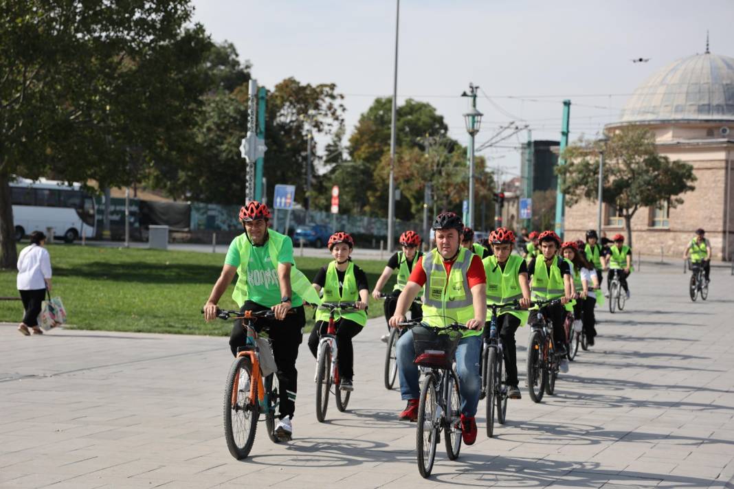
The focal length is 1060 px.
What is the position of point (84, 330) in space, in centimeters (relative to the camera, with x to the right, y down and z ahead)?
(-417, 127, 1568)

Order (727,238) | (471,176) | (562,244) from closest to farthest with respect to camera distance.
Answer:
(562,244), (471,176), (727,238)

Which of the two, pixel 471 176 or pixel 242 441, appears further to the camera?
pixel 471 176

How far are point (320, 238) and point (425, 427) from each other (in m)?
53.9

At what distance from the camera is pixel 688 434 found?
8.47 m

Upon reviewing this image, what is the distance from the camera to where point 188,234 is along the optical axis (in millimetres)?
58125

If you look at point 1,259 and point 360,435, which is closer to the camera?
point 360,435

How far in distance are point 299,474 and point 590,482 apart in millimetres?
1788

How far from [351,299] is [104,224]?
4962cm

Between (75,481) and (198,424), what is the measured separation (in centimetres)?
220

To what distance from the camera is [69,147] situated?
27.5m

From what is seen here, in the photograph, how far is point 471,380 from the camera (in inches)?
278

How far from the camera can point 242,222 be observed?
771cm

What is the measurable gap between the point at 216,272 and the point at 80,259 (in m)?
5.55

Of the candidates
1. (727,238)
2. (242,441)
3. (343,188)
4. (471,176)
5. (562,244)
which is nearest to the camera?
(242,441)

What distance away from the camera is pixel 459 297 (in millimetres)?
6992

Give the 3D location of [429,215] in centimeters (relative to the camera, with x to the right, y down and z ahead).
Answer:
(457, -210, 7794)

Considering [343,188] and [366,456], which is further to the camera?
[343,188]

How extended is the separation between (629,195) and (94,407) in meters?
50.1

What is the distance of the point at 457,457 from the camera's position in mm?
7230

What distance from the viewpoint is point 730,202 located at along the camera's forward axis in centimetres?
6391

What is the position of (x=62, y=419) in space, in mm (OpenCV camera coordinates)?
(-2377, 1364, 8273)

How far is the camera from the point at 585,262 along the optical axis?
12797mm
